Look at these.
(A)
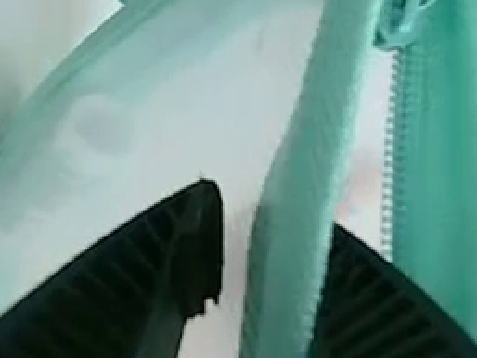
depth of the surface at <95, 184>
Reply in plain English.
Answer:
The camera is separated from the surface at <95, 184> by 23.8 cm.
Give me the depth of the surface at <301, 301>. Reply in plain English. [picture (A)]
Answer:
Seen from the camera, the surface at <301, 301> lies at a depth of 10.9 cm.
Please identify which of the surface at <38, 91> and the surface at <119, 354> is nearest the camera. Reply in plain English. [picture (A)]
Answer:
The surface at <38, 91> and the surface at <119, 354> differ in depth, and the closer of them is the surface at <119, 354>.
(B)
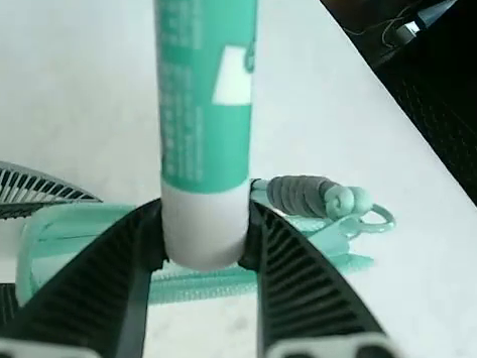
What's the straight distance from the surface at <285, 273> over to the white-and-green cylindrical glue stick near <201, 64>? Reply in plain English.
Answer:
As the crow flies, the surface at <285, 273> to the white-and-green cylindrical glue stick near <201, 64> is 5.1 cm.
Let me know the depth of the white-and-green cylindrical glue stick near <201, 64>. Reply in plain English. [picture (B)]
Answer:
The camera sees the white-and-green cylindrical glue stick near <201, 64> at a depth of 9.7 cm.
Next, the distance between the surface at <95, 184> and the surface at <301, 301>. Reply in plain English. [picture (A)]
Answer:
A straight line from the surface at <95, 184> to the surface at <301, 301> would be 13.8 cm long.
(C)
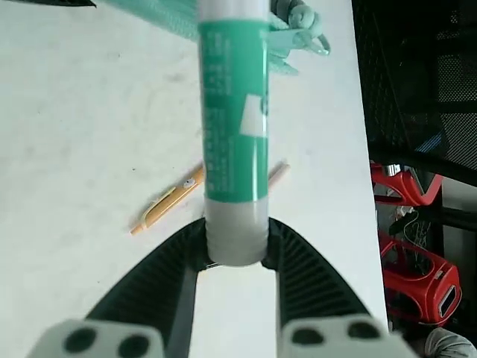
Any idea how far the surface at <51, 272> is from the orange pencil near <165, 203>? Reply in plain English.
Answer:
As the crow flies, the surface at <51, 272> to the orange pencil near <165, 203> is 11.1 cm.
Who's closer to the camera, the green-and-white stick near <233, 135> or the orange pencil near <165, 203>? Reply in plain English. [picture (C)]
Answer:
Between the green-and-white stick near <233, 135> and the orange pencil near <165, 203>, the one that comes first in depth is the green-and-white stick.
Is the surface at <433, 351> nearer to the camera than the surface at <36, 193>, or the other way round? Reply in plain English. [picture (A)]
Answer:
Of the surface at <36, 193> and the surface at <433, 351>, the one in front from the camera's view is the surface at <433, 351>.
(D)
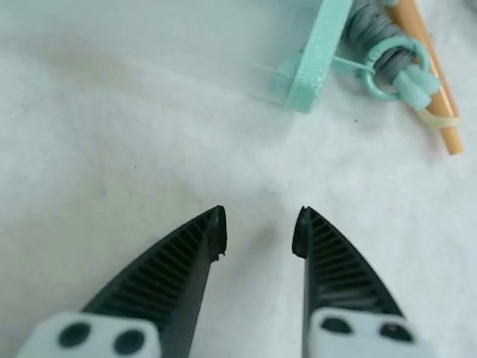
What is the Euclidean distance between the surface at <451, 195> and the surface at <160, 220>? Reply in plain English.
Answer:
The vector from the surface at <451, 195> to the surface at <160, 220> has a length of 12.4 cm.
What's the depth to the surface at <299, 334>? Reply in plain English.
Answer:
Relative to the camera, the surface at <299, 334> sits at a depth of 14.0 cm.
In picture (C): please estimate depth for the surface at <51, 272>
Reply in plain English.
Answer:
Seen from the camera, the surface at <51, 272> lies at a depth of 28.1 cm.
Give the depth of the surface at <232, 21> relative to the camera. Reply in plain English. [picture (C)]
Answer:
The camera sees the surface at <232, 21> at a depth of 9.7 cm.
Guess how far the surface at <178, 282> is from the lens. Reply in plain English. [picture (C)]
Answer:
By my estimate, the surface at <178, 282> is 9.5 cm from the camera.
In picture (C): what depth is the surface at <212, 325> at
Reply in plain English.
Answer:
By my estimate, the surface at <212, 325> is 39.3 cm from the camera.
